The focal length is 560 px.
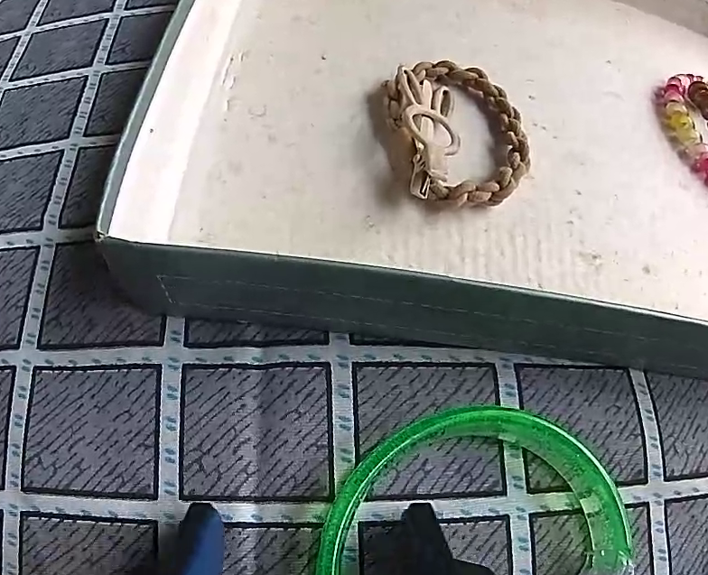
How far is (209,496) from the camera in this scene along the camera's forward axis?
0.120 meters

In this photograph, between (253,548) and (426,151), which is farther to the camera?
(426,151)

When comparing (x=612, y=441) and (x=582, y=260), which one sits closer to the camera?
(x=612, y=441)

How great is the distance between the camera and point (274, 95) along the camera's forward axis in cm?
17.8

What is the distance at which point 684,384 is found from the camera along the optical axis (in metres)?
0.146

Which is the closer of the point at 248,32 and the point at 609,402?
the point at 609,402

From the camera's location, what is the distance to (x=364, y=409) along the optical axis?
133 mm

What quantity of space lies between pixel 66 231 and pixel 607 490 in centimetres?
16.7

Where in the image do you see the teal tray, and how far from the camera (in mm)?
[486,319], 126 mm

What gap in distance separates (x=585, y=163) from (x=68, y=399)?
0.571 feet

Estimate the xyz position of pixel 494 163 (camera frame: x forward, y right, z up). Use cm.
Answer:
(16.8, 4.4, 3.9)

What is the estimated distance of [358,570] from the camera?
0.379 feet

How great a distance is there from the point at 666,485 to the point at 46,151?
219 mm

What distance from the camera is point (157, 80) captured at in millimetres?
140

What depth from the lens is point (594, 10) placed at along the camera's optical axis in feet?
0.752

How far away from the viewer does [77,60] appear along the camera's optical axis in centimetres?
18.9

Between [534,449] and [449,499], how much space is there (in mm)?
25

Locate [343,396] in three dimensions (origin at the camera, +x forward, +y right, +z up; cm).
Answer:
(13.4, -0.2, -2.7)

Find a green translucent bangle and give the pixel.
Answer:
[342, 524]
